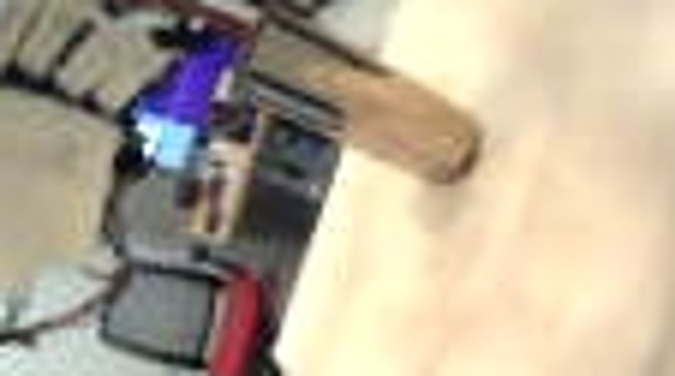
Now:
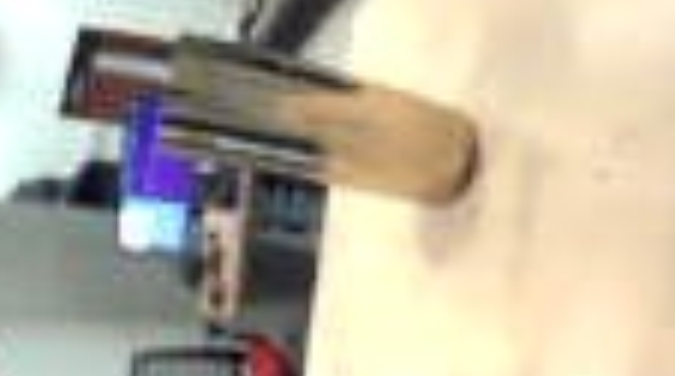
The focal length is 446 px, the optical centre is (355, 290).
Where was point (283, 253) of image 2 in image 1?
[280, 194]
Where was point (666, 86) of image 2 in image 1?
[629, 141]
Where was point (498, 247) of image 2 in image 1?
[477, 229]
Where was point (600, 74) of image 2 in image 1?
[586, 118]
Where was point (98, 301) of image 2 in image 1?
hidden
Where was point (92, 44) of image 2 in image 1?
out of view
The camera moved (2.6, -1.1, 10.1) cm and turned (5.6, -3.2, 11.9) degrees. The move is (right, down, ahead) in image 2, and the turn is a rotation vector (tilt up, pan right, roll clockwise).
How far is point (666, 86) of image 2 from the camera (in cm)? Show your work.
Match in image 1: (629, 141)
Lens distortion: too large to triangulate
Depth ≈ 23.7 cm
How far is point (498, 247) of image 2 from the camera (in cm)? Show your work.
Match in image 1: (477, 229)
Lens distortion: small
Without the rotation = (477, 229) rotated by (-5.6, 3.2, -11.9) degrees = (492, 246)
Shift in x = 492 - 498 = -6 px, too small to triangulate
Depth ≈ 37.6 cm
